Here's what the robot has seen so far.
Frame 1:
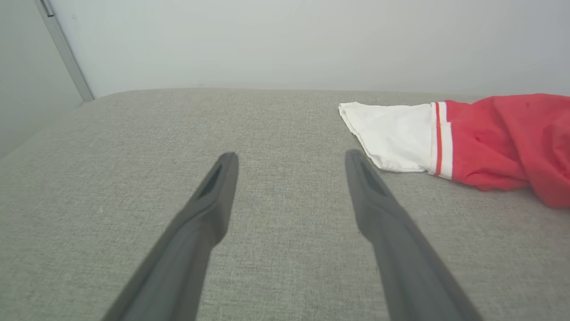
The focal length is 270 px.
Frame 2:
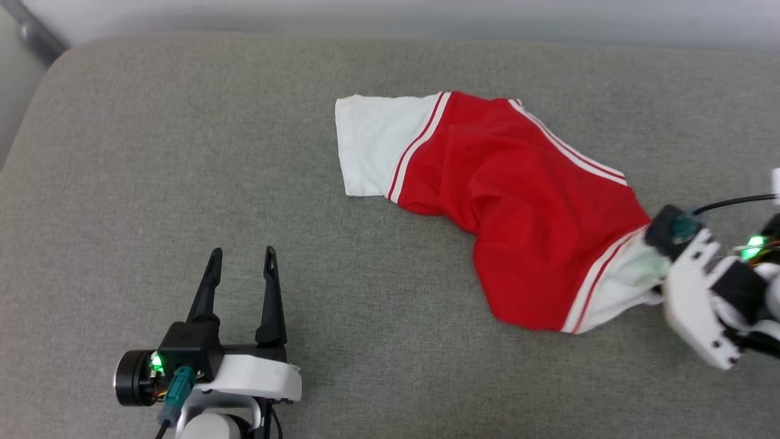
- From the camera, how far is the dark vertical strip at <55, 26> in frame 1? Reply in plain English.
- I'd say 55.1 cm.
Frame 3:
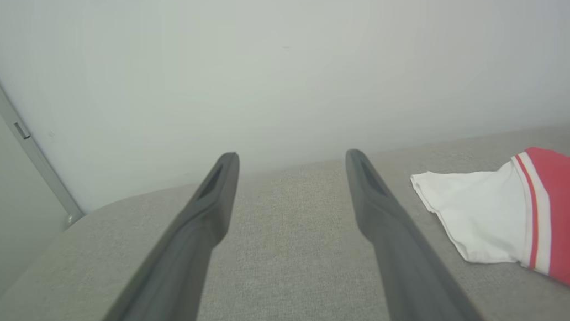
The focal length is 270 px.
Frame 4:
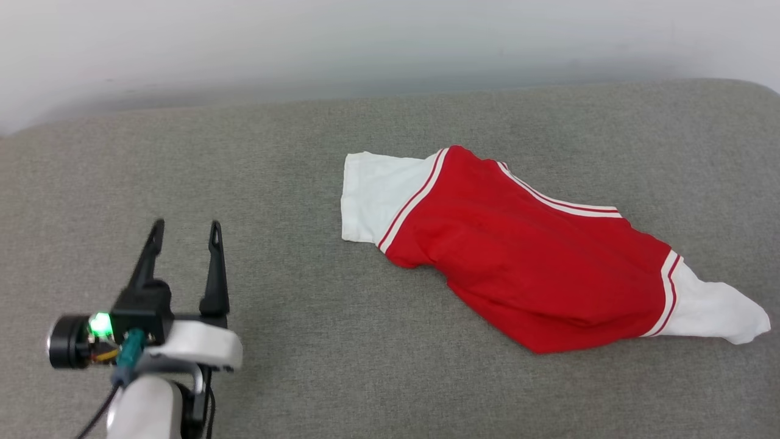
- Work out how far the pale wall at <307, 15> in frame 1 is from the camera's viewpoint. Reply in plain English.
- It's 48.8 cm away.
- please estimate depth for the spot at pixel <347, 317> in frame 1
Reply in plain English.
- The camera is 15.6 cm from the spot at pixel <347, 317> in frame 1.
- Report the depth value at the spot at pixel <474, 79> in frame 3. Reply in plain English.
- Around 50.3 cm.
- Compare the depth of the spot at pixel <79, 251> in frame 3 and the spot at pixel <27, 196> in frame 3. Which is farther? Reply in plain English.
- I think the spot at pixel <27, 196> in frame 3.
